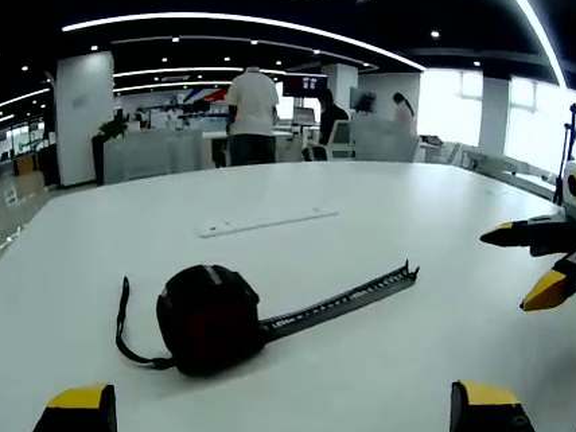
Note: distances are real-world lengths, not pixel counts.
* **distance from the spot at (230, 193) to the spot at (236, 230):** 25.8 cm
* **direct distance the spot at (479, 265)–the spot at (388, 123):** 152.8 cm
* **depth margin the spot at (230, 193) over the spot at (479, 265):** 33.8 cm
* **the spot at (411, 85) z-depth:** 589.9 cm
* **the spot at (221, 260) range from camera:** 40.5 cm
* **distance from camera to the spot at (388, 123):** 172.7 cm
